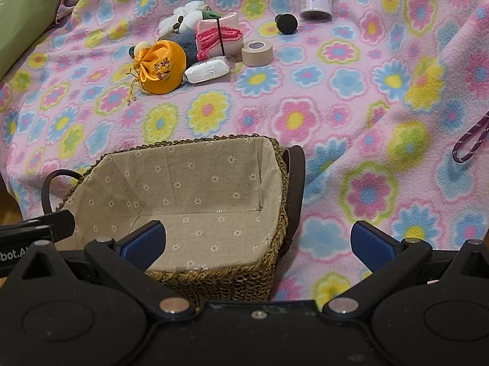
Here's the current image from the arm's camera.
1. If only the right half of the picture were blacked out, would the orange satin drawstring pouch be mostly blacked out too?
No
2. With zero at the image's left edge, would a horizontal ruler reading at the orange satin drawstring pouch exceed one at the tape roll?
No
3. Reading across the image the way English is read, which one comes later, the white wrapped pack or the black knob?
The black knob
4. Suppose a gust pushed the white wrapped pack rightward in the camera's view. Would that bring it nearer to the black knob side to side?
Yes
